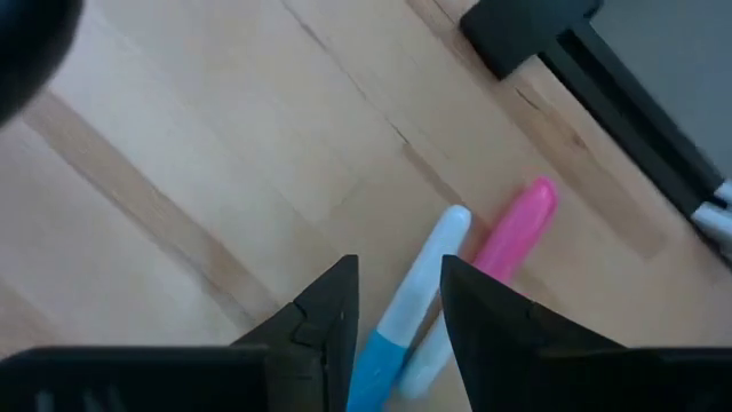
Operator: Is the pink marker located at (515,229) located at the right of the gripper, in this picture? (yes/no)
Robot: Yes.
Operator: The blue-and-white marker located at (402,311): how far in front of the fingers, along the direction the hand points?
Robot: 0.5in.
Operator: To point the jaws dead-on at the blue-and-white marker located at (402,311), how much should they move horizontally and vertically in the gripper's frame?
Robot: Right 0.1in; down 0.9in.
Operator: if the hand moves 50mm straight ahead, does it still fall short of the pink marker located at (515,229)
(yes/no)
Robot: No.
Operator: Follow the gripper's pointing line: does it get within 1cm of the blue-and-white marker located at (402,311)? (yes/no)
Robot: No.
